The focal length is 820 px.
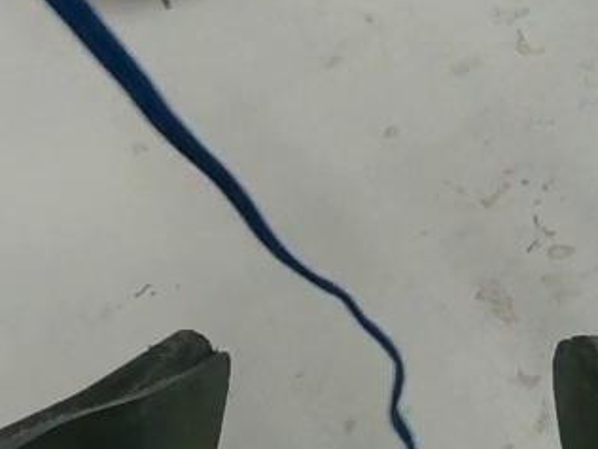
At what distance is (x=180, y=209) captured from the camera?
1.278ft

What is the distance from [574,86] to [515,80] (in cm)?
2.7

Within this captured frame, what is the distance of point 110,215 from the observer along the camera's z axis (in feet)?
1.317

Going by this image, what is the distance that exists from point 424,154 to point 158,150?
135 mm

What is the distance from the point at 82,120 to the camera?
445 mm

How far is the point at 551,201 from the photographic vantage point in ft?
1.084

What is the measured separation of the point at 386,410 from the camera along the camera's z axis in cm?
30.4

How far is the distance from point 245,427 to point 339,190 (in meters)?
0.112

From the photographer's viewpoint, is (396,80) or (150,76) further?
(150,76)

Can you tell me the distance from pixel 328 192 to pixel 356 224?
23mm

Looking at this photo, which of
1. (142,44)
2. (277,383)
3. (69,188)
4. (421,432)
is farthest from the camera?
(142,44)

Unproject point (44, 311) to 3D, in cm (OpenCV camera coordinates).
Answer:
(-11.2, 3.9, 38.2)

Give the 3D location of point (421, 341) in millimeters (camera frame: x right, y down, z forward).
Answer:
(48, 45, 314)

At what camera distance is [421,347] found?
31.3 cm

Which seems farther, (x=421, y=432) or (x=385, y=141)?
(x=385, y=141)

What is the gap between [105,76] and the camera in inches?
18.05

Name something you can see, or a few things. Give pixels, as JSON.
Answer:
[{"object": "trailing cord", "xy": [176, 141]}]

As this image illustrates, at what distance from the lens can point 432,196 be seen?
13.79 inches
